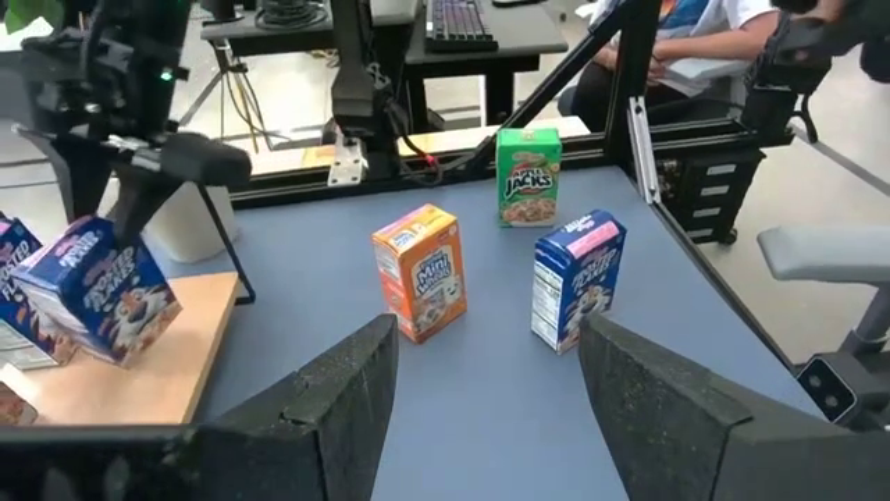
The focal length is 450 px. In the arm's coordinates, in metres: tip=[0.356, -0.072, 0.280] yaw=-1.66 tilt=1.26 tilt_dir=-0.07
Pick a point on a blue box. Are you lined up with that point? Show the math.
Blue box: pixel (579, 251)
Going straight down, the gripper lands: below the image
Error right in the image ≈ 0.086 m
Error up in the image ≈ 0.218 m
Image right, in the arm's axes = (cos(yaw), sin(yaw)) = (cos(-1.66), sin(-1.66)) = (-0.089, -0.996)
Image up, in the arm's axes = (-sin(yaw), cos(yaw)) = (0.996, -0.089)
Move = error right · image right + error up · image up = 0.086 · (-0.089, -0.996) + 0.218 · (0.996, -0.089) = (0.209, -0.105) m
Target = tip + move = (0.356, -0.072) + (0.209, -0.105) = (0.565, -0.177) m
Distance to move = √(0.209² + (-0.105)²) = 0.234 m
Lined up (within 0.02 m)? 0.234 ≥ 0.02, so no
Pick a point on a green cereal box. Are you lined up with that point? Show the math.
Green cereal box: pixel (530, 148)
Going straight down, the gripper lands: below the image
Error right in the image ≈ 0.073 m
Error up in the image ≈ 0.408 m
Image right, in the arm's axes = (cos(yaw), sin(yaw)) = (cos(-1.66), sin(-1.66)) = (-0.089, -0.996)
Image up, in the arm's axes = (-sin(yaw), cos(yaw)) = (0.996, -0.089)
Move = error right · image right + error up · image up = 0.073 · (-0.089, -0.996) + 0.408 · (0.996, -0.089) = (0.400, -0.109) m
Target = tip + move = (0.356, -0.072) + (0.400, -0.109) = (0.756, -0.181) m
Distance to move = √(0.400² + (-0.109)²) = 0.415 m
Lined up (within 0.02 m)? 0.415 ≥ 0.02, so no
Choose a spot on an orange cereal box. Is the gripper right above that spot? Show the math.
Orange cereal box: pixel (419, 242)
Going straight down, the gripper lands: below the image
Error right in the image ≈ -0.047 m
Error up in the image ≈ 0.243 m
Image right, in the arm's axes = (cos(yaw), sin(yaw)) = (cos(-1.66), sin(-1.66)) = (-0.089, -0.996)
Image up, in the arm's axes = (-sin(yaw), cos(yaw)) = (0.996, -0.089)
Move = error right · image right + error up · image up = -0.047 · (-0.089, -0.996) + 0.243 · (0.996, -0.089) = (0.246, 0.025) m
Target = tip + move = (0.356, -0.072) + (0.246, 0.025) = (0.602, -0.047) m
Distance to move = √(0.246² + 0.025²) = 0.247 m
Lined up (within 0.02 m)? 0.247 ≥ 0.02, so no
